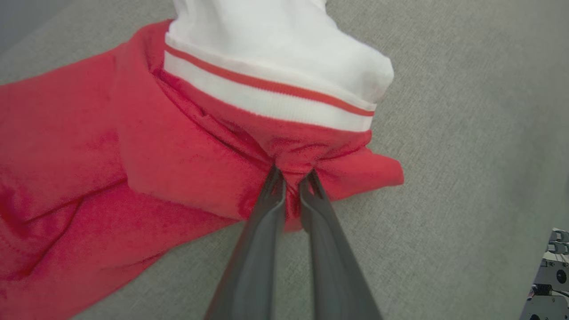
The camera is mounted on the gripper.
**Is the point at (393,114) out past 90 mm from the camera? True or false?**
true

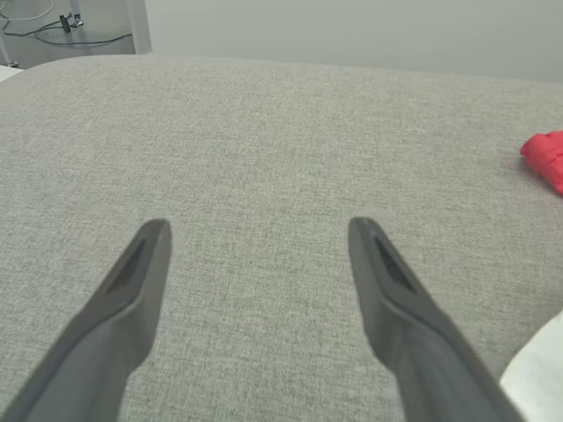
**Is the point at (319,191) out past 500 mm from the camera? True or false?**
false

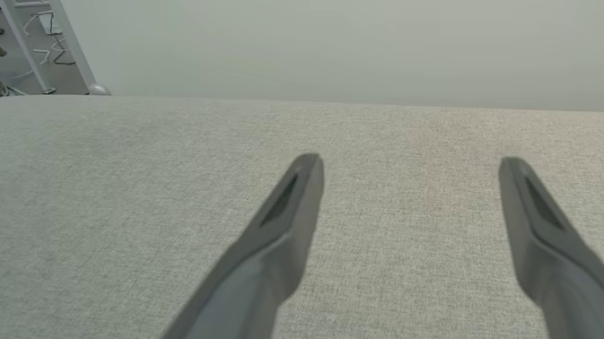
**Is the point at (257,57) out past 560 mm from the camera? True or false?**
true

